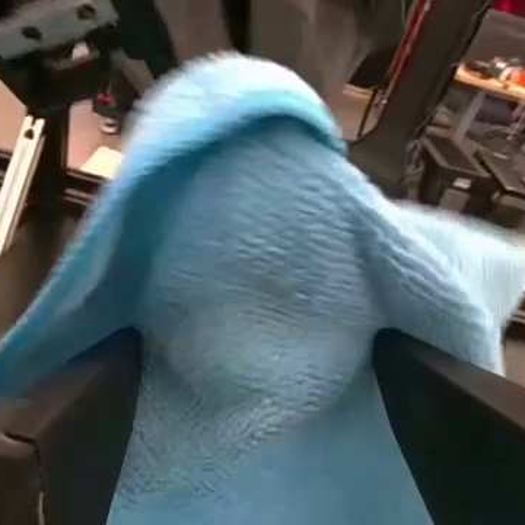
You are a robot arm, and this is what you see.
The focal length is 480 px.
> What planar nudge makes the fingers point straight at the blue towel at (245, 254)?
Left by 5 mm; up by 26 mm
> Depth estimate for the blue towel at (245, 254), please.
89 mm
